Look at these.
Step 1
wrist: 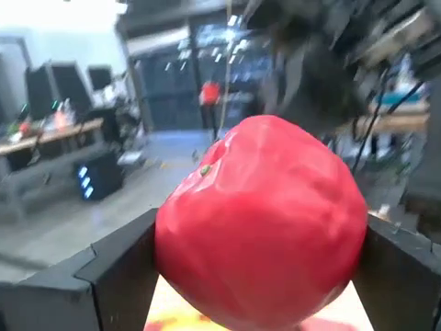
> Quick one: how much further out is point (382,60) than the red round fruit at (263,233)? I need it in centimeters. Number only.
10.6
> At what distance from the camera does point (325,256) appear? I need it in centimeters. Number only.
7.4
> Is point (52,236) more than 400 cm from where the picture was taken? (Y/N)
N.
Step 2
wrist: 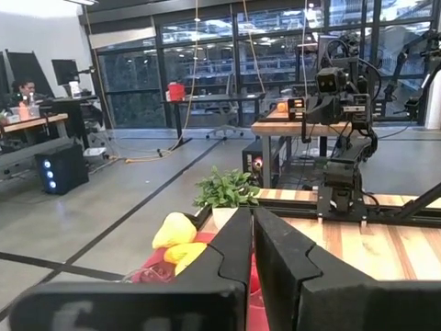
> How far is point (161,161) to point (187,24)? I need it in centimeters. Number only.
226.4
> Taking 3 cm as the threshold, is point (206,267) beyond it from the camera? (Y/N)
Y.
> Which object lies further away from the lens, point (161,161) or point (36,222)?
point (161,161)
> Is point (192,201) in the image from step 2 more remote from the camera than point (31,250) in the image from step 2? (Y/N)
Y.
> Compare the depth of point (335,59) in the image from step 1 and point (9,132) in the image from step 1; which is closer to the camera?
point (335,59) in the image from step 1
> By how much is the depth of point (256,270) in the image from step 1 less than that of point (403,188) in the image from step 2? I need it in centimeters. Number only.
266.9
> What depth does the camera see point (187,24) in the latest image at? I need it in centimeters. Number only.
475.5
